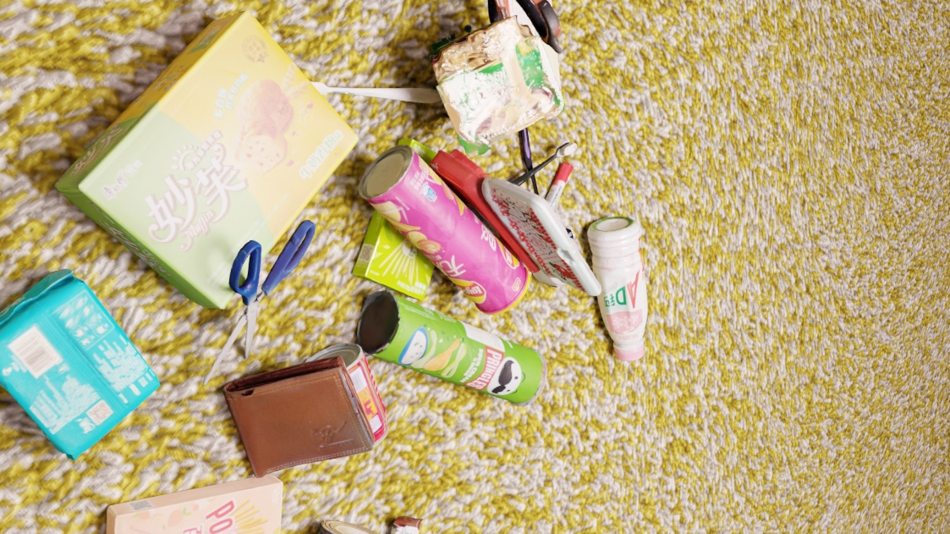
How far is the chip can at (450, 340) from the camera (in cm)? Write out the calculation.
Edge pixels: (360, 313), (542, 388)
True size across the line of sight ≈ 21.8 cm
Size in the image = √((542 − 360)² + (388 − 313)²) = 197 px
Focal length ≈ 780 px
Distance = focal length × true size / size in the image = 780 × 21.8 / 197 = 86.3 cm
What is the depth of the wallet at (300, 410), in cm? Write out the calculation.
Edge pixels: (238, 433), (361, 404)
True size across the line of sight ≈ 11.8 cm
Size in the image = √((361 − 238)² + (433 − 404)²) = 126 px
Distance = focal length × true size / size in the image = 780 × 11.8 / 126 = 73.0 cm
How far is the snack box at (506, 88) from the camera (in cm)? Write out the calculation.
Edge pixels: (443, 106), (558, 54)
True size across the line of sight ≈ 13.4 cm
Size in the image = √((558 − 443)² + (106 − 54)²) = 126 px
Distance = focal length × true size / size in the image = 780 × 13.4 / 126 = 83.0 cm
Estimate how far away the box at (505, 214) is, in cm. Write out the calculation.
Edge pixels: (454, 150), (595, 295)
True size across the line of sight ≈ 21.5 cm
Size in the image = √((595 − 454)² + (295 − 150)²) = 202 px
Distance = focal length × true size / size in the image = 780 × 21.5 / 202 = 83.0 cm
